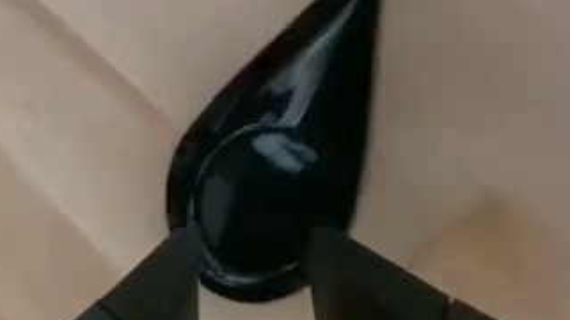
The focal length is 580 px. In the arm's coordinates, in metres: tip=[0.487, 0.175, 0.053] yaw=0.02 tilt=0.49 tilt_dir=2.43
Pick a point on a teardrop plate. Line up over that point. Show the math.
Teardrop plate: pixel (272, 164)
Spot straight below the gripper: (316, 221)
Offset right in the picture ≈ -0.011 m
Offset up in the picture ≈ 0.015 m
Picture right, in the arm's axes = (cos(yaw), sin(yaw)) = (cos(0.02), sin(0.02)) = (1.000, 0.020)
Picture up, in the arm's axes = (-sin(yaw), cos(yaw)) = (-0.020, 1.000)
Move = offset right × picture right + offset up × picture up = -0.011 × (1.000, 0.020) + 0.015 × (-0.020, 1.000) = (-0.011, 0.015) m
Goal = tip + move = (0.487, 0.175) + (-0.011, 0.015) = (0.476, 0.190) m
Length of the move = √((-0.011)² + 0.015²) = 0.019 m
Lined up before moving (within 0.02 m)? 0.019 < 0.02, so yes
